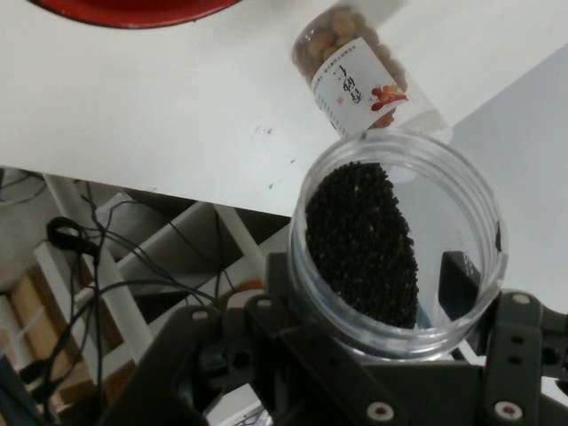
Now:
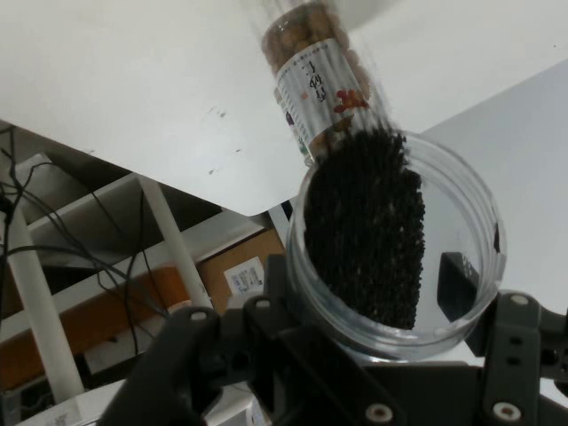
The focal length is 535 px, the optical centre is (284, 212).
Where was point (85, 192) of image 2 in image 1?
[163, 222]
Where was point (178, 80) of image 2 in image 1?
[220, 107]
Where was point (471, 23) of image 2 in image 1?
out of view
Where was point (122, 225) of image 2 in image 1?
[203, 248]
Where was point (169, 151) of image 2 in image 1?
[225, 174]
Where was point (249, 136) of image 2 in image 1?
[300, 146]
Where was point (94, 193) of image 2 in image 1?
[172, 223]
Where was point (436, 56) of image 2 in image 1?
[477, 30]
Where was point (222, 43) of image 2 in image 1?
[254, 65]
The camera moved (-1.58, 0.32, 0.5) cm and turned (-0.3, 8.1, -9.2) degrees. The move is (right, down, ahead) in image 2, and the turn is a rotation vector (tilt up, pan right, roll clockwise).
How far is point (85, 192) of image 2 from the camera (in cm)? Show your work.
In image 1: (163, 222)
Lens distortion: small
With the camera's turn undone = (163, 222) rotated by (0.3, -8.1, 9.2) degrees = (81, 193)
Shift in x = 81 - 85 = -4 px, too small to triangulate
Estimated depth: about 160.8 cm
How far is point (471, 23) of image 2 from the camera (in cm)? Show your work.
In image 1: out of view, so can't triangulate
Estimated depth: about 53.5 cm
